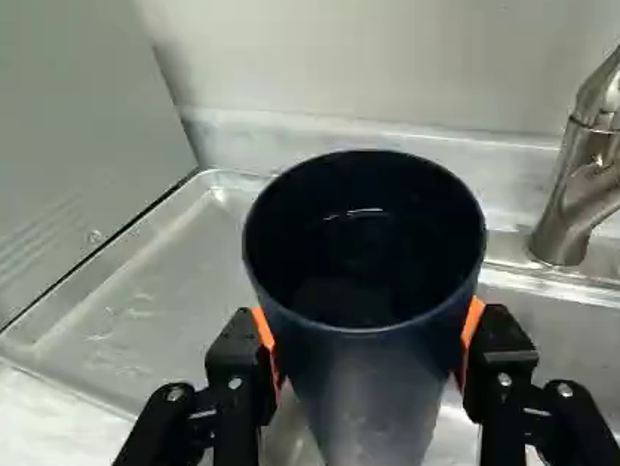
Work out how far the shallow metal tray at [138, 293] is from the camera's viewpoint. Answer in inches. The camera is 16.4 in from the shallow metal tray at [138, 293].
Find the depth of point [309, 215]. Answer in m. Looks like 0.152 m.
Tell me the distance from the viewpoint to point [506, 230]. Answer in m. Its depth is about 0.387 m.
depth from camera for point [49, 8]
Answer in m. Roughly 0.347 m from the viewpoint.
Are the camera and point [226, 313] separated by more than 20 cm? yes
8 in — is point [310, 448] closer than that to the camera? no
